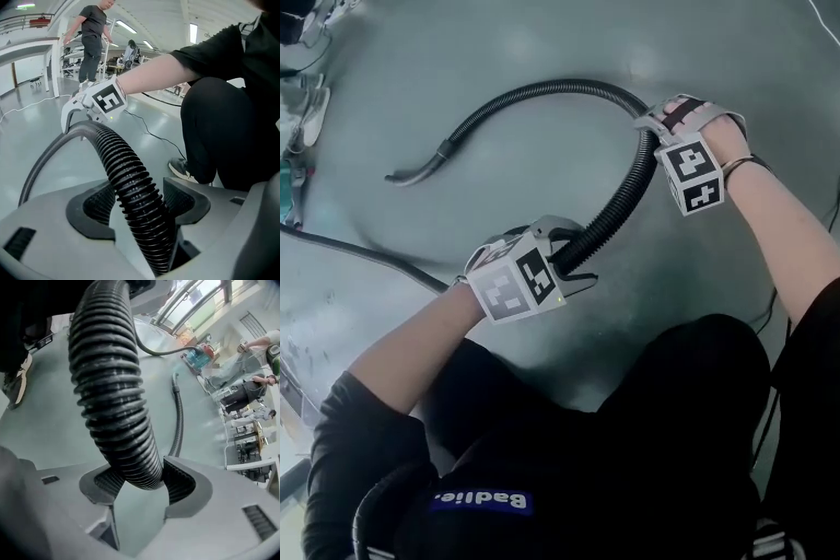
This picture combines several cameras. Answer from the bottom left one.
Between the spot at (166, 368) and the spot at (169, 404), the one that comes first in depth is the spot at (169, 404).
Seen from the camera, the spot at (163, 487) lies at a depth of 32 cm.
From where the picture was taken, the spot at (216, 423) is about 88 cm away.
